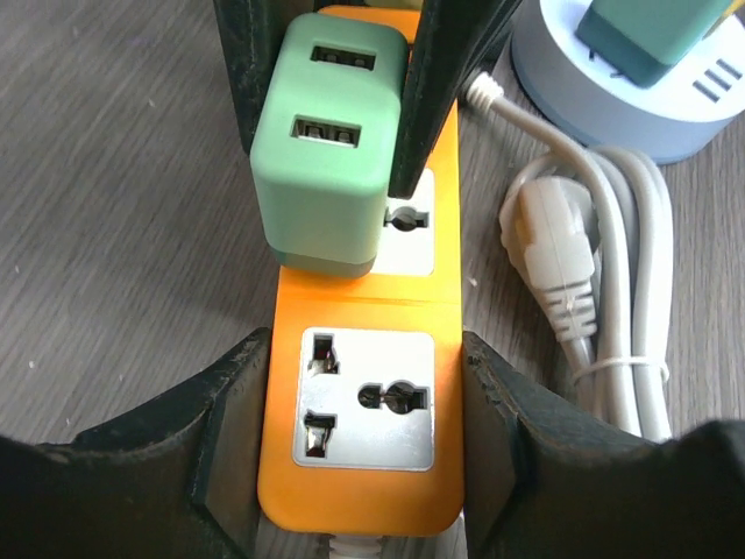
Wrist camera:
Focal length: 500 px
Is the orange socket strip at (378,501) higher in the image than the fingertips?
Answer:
no
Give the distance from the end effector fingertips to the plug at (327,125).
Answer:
about 73 mm
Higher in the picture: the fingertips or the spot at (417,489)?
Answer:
the fingertips
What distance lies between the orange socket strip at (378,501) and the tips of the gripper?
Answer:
about 48 mm
